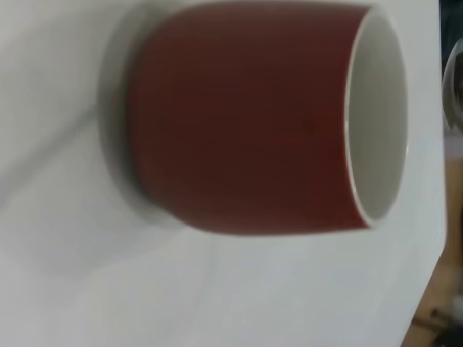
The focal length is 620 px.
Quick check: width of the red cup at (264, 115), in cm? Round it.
11 cm
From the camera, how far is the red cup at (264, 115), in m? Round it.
0.20 m
